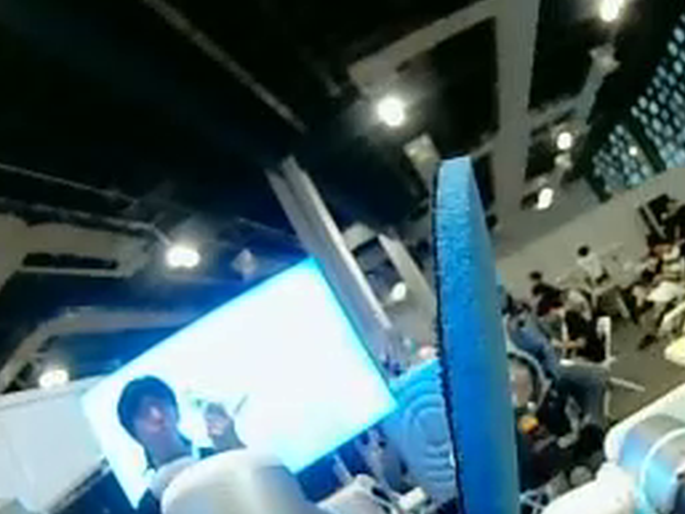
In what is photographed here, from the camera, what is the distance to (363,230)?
7304mm

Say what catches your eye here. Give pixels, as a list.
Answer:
- insole (470,470)

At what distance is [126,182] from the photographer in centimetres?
562.4

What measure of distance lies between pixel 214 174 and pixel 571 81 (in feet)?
15.82

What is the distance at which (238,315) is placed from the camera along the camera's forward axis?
6.520 ft

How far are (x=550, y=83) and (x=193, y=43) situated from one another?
470.0cm

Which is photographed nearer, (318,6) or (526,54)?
(318,6)

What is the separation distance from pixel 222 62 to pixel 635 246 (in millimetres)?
5336

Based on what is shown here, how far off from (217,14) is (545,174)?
15.870 feet

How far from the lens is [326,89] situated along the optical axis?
6007 millimetres

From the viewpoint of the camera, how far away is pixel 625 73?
23.170 ft

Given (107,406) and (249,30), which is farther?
(249,30)

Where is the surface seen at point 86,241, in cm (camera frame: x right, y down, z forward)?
(-279.8, -29.7, 566.3)

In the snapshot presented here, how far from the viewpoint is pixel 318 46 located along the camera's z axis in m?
5.45

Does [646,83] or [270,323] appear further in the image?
[646,83]

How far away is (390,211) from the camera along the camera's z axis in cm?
738.1

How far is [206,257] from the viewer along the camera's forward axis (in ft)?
21.44

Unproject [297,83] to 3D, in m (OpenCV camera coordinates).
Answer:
(-0.556, -1.822, 5.765)
